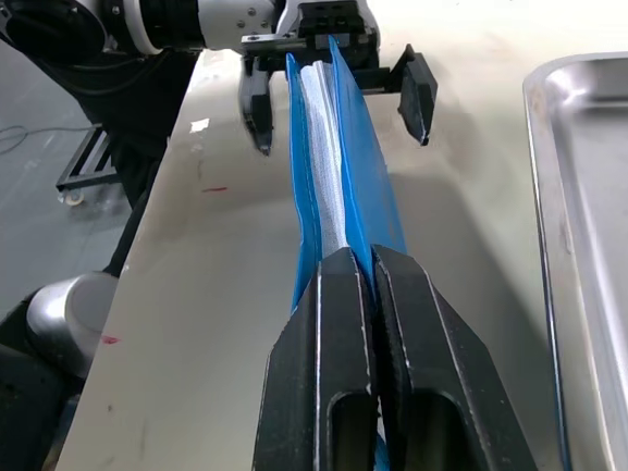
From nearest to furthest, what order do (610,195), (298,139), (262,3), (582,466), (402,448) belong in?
(402,448), (582,466), (298,139), (610,195), (262,3)

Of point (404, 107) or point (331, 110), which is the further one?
point (404, 107)

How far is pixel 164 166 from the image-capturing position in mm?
296

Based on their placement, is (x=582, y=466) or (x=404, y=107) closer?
(x=582, y=466)

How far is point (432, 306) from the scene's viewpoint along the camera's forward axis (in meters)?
0.070

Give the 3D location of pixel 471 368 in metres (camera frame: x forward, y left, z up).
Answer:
(0.062, -0.023, -0.019)

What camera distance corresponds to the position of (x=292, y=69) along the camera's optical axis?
17.7 cm

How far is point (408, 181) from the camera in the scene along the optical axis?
0.236 meters

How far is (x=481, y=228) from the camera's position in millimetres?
201

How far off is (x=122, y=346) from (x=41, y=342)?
21.2 cm

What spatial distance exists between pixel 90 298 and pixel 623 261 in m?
0.390

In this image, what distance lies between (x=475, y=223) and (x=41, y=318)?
0.350 m

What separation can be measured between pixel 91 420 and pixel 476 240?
0.592ft

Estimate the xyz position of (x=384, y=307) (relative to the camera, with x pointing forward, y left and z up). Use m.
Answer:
(0.071, -0.012, -0.012)

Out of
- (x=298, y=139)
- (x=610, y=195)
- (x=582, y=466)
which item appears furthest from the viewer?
(x=610, y=195)

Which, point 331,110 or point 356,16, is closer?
point 331,110

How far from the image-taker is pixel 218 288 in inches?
8.22

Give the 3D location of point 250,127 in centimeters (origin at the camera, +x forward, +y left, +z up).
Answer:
(20.7, 3.1, 5.2)

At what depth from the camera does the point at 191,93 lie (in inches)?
14.99

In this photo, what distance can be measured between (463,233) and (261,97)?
11.7 centimetres

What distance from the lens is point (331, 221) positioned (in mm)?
113

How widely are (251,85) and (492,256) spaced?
0.464ft

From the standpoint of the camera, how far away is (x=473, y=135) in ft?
0.832
